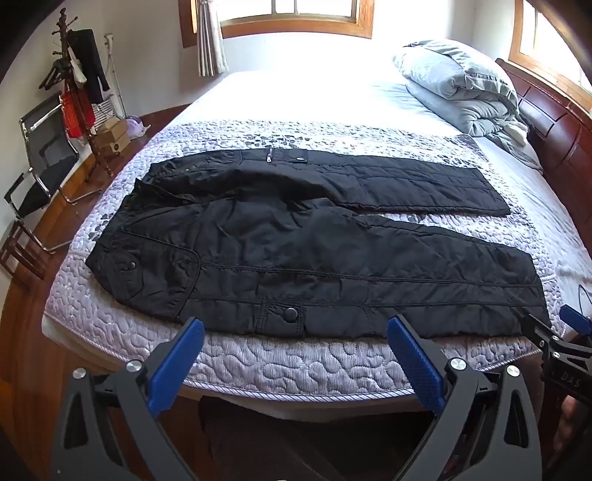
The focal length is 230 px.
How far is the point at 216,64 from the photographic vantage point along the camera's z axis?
1392mm

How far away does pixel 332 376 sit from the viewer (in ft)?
0.813

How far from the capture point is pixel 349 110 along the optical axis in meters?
0.795

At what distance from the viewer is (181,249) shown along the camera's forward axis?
0.328 meters

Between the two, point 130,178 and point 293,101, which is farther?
point 293,101

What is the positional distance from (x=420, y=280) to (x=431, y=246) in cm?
7.7

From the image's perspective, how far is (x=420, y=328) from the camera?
10.59 inches

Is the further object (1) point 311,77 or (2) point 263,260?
(1) point 311,77

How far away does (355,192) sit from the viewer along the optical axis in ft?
1.333

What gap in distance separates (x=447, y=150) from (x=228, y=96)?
1.015m

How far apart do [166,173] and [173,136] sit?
35.5 centimetres

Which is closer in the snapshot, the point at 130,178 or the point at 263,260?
the point at 263,260

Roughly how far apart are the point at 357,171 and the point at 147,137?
2407 mm

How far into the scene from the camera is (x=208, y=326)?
26.8 cm

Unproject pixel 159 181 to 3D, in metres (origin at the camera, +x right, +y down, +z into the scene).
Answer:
(-0.294, -0.152, 0.413)

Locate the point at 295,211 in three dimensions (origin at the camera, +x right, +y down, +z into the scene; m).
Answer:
(0.001, -0.068, 0.380)

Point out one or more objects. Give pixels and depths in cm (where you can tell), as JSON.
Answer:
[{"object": "snap button", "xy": [291, 313], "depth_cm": 28.1}, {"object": "folded grey duvet", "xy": [463, 85]}, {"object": "coat rack", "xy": [74, 96]}]

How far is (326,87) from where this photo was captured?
988mm
